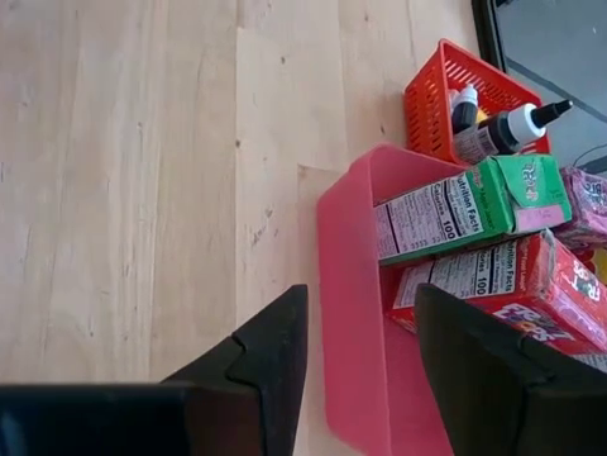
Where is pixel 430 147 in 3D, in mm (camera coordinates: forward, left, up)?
(324, -102, 64)

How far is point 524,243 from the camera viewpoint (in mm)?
221

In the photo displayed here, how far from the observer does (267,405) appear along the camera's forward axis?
62 millimetres

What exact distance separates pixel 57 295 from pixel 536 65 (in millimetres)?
2868

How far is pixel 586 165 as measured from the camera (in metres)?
2.353

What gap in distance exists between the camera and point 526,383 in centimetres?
5.7

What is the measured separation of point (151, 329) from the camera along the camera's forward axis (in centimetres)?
21.7

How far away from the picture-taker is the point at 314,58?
1.067 ft

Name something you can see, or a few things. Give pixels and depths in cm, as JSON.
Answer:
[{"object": "red box", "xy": [520, 285], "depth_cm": 21.2}, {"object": "green box", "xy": [477, 205], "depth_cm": 21.3}, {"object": "pink tray", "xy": [350, 259], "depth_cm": 24.3}]

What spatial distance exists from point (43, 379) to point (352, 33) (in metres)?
0.332

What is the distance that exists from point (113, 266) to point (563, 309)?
0.234m

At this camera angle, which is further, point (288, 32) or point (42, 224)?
point (288, 32)

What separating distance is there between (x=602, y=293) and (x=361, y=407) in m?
0.154

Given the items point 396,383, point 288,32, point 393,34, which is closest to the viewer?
point 396,383

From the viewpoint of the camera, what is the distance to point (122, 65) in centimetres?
24.3

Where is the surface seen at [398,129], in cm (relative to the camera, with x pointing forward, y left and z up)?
(36.0, -8.5, 8.7)

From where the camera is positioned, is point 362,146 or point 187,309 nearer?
point 187,309

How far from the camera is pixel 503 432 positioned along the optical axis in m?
0.063
